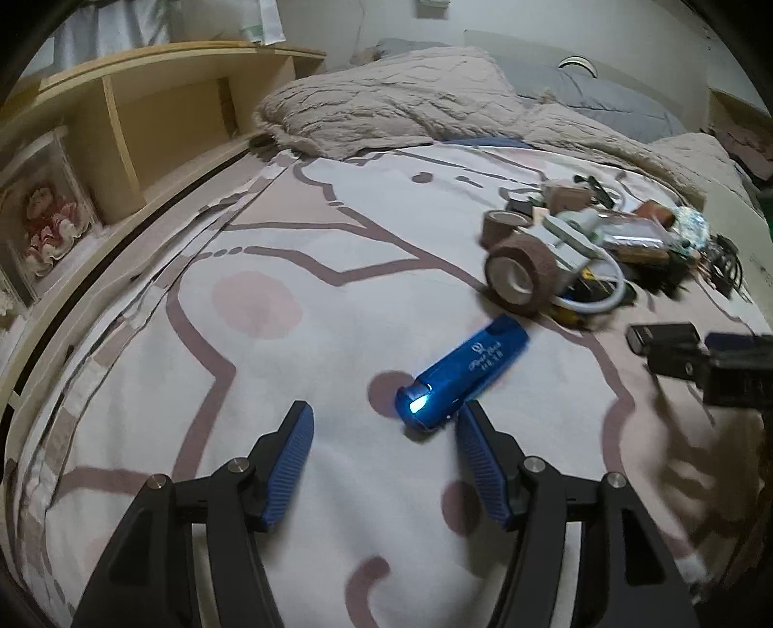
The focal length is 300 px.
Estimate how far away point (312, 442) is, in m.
0.109
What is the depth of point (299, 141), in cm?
34.1
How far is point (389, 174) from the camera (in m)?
0.324
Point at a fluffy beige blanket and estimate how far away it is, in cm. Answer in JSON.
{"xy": [411, 99], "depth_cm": 44.3}
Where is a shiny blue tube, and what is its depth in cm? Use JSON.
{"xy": [425, 404], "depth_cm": 11.3}
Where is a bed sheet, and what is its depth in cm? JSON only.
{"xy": [326, 286], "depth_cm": 17.0}
